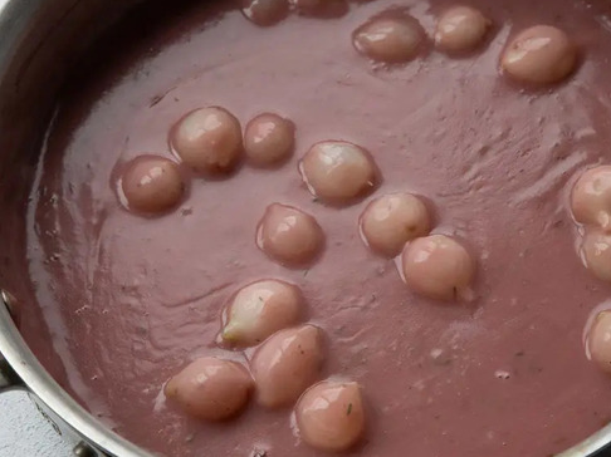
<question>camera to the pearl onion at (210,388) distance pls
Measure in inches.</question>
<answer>Roughly 21 inches from the viewpoint.</answer>
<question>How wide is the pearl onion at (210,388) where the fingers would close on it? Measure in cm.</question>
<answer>About 2 centimetres.</answer>
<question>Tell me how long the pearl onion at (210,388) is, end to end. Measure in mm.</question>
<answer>Roughly 28 millimetres.</answer>
